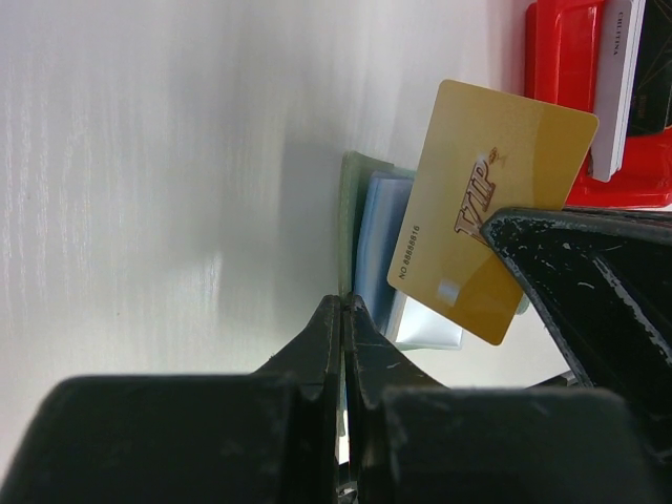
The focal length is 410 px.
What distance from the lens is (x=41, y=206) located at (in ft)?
0.420

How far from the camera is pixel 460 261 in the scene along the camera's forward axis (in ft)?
0.483

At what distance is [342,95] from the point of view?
0.584 feet

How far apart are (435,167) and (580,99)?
12.3cm

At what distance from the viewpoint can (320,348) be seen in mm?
93

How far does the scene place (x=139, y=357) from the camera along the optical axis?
0.522ft

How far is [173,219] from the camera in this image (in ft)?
0.500

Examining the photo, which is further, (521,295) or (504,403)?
(521,295)

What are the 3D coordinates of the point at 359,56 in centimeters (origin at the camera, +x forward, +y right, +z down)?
(17.7, 0.8, -8.5)

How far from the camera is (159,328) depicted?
16.1cm

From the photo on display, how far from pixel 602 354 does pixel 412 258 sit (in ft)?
0.224

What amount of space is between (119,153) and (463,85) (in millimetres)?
118

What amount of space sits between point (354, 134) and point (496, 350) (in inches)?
8.42

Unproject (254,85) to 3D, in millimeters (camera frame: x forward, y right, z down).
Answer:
(155, -33, -64)

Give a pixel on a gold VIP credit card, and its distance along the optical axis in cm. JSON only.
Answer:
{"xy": [491, 207], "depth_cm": 13.8}

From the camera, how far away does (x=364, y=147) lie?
192 millimetres

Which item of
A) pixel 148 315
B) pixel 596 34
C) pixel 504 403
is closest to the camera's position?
pixel 504 403
